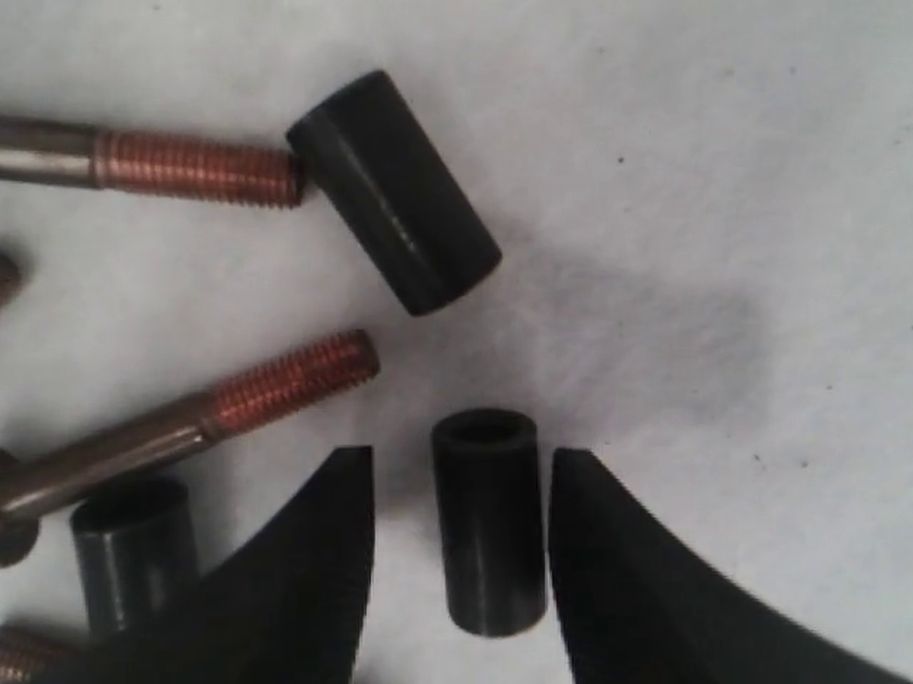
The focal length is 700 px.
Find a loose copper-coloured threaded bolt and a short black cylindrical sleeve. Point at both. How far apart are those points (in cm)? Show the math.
Loose copper-coloured threaded bolt: at (214, 419), depth ≈ 11.2 cm
Short black cylindrical sleeve: at (490, 520), depth ≈ 10.9 cm
Offset across the image ≈ 4.6 cm
Depth offset = 11.2 − 10.9 = 0.3 cm
Distance = √(offset across the image² + depth offset²) = √(4.6² + 0.3²) = 4.6 cm
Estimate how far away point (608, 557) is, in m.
0.085
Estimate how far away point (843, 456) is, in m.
0.124
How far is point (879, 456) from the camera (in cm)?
12.5
